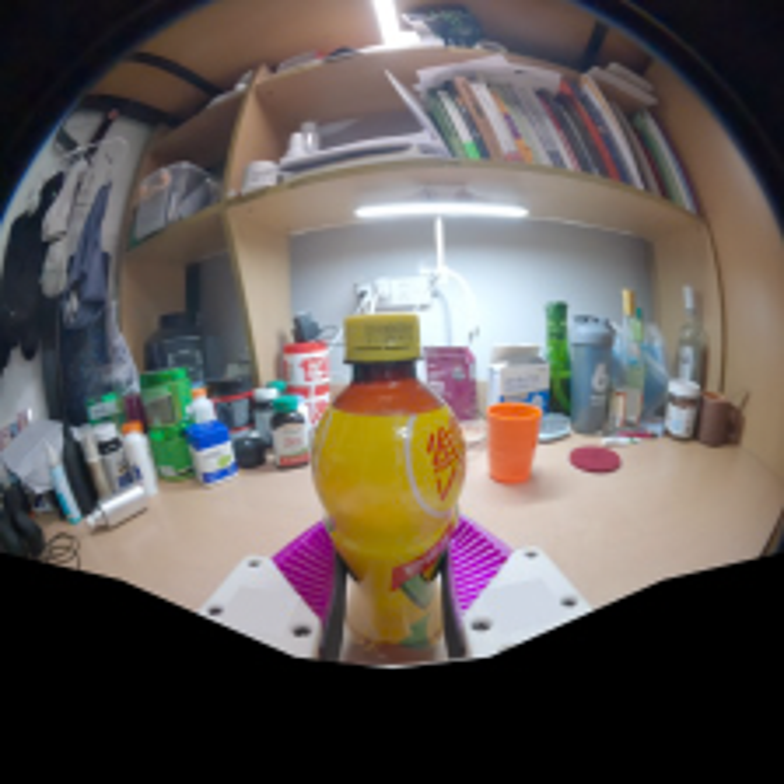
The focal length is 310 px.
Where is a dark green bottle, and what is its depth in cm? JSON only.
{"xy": [558, 355], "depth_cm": 54.9}
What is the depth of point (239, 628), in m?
0.053
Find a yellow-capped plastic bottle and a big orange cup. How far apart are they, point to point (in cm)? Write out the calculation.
Yellow-capped plastic bottle: pixel (386, 453), depth ≈ 8.4 cm
Big orange cup: pixel (512, 428), depth ≈ 35.3 cm
Gap in the image plane ≈ 15.0 cm
Depth gap = 35.3 - 8.4 = 26.9 cm
Straight-line distance = √(gap in the image plane² + depth gap²) = √(15.0² + 26.9²) = 30.8 cm
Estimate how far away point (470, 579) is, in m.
0.081
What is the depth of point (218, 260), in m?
0.784
